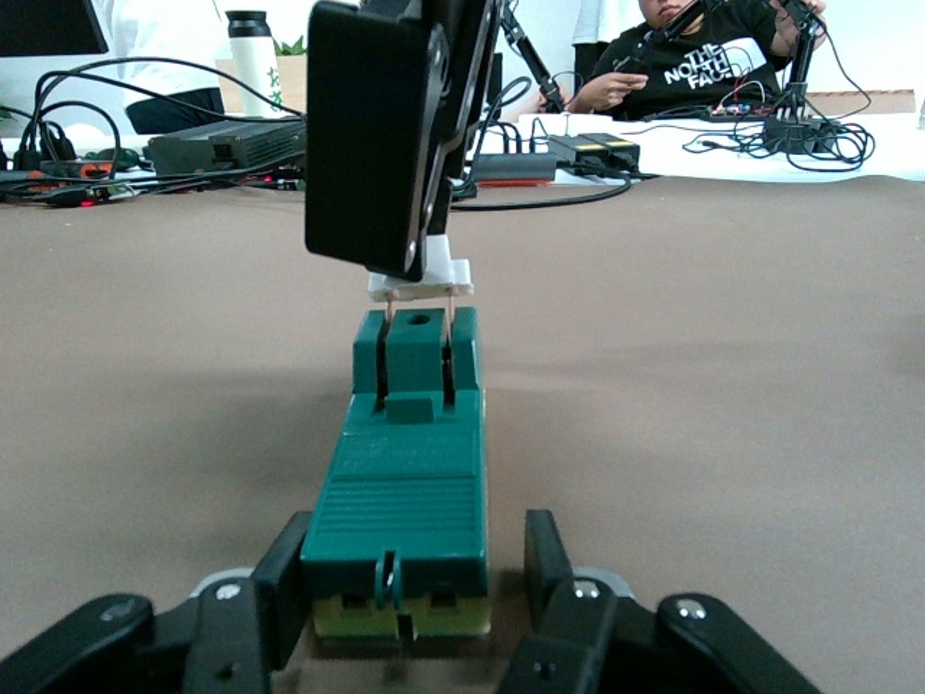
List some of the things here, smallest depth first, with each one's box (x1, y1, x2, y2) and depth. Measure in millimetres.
dark gray box: [149, 120, 306, 176]; 653 mm
white water bottle: [225, 10, 283, 117]; 854 mm

